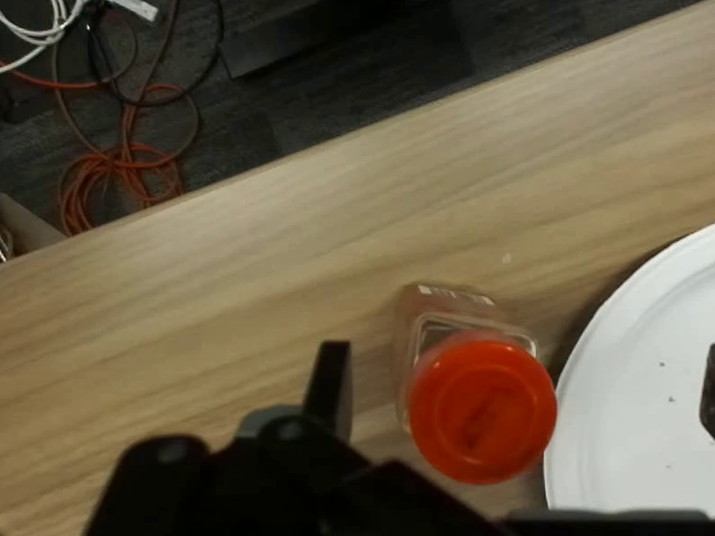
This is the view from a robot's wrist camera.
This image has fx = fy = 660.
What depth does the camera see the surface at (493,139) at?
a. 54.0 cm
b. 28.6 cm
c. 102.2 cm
b
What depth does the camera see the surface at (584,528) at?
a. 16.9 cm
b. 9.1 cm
b
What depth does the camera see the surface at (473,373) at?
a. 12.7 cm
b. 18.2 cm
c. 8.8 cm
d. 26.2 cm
b
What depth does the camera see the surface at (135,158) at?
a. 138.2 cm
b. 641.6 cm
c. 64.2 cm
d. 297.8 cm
a
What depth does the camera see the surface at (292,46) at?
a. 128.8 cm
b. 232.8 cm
a
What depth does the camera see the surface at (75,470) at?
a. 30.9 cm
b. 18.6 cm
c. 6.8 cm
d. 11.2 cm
a
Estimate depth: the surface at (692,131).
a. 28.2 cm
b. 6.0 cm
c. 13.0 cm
a
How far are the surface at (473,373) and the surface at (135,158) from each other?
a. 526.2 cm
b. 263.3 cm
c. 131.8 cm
c
